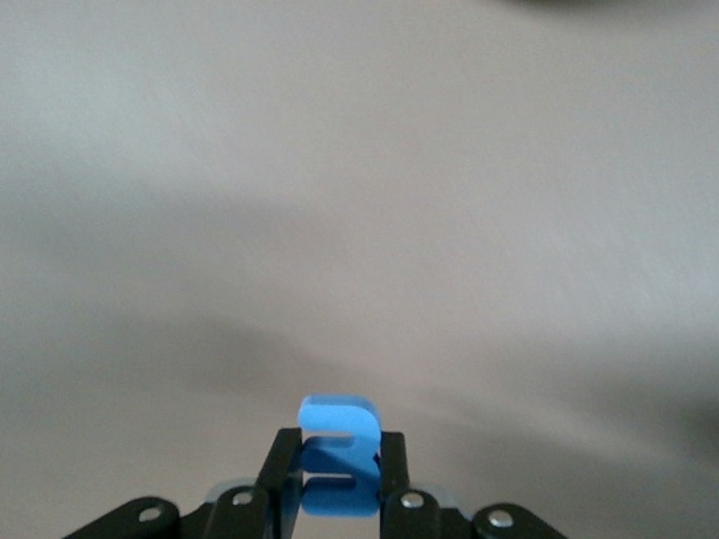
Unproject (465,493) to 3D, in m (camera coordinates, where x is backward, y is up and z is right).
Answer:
(-0.249, -0.111, 0.052)

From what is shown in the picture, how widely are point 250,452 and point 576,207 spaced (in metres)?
0.197

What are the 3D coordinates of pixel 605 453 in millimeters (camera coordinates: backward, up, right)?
(-243, -89, 120)

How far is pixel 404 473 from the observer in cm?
13.1

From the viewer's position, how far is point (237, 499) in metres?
0.116

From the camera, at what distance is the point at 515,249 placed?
24.0 centimetres

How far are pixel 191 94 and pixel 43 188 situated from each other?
87 mm

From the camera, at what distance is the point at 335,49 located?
241 millimetres

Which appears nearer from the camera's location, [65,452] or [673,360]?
[673,360]

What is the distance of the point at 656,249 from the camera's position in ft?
0.771

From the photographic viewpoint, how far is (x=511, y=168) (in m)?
0.238

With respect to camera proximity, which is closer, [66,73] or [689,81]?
[689,81]

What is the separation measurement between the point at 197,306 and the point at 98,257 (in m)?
0.055

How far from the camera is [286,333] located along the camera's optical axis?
0.250m

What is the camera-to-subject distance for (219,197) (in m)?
0.249

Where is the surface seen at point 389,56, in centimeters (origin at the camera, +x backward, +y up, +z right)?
(-23.9, 9.9, 1.4)

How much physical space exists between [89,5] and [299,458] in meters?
0.233

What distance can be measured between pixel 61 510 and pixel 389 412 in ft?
0.587

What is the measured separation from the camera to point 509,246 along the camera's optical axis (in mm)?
240

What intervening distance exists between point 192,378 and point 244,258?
6.5 cm
